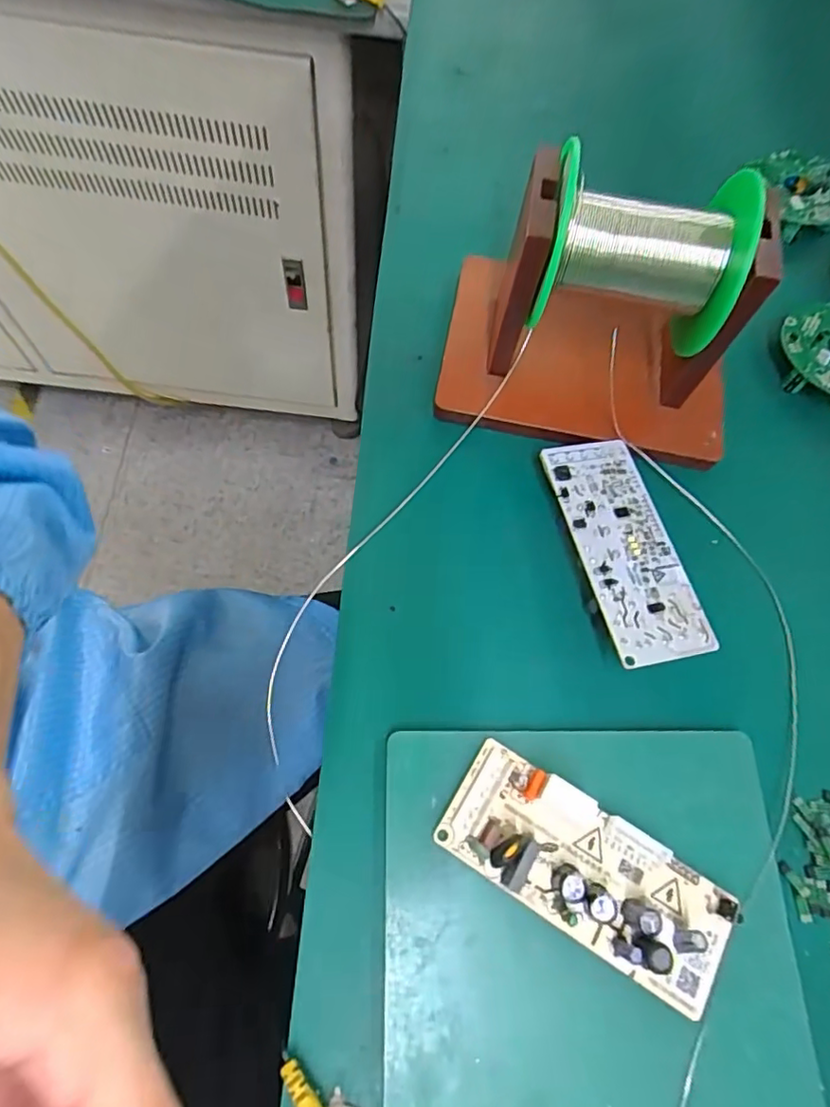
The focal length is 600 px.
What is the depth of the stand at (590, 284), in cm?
26.2
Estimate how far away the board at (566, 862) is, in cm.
21.1
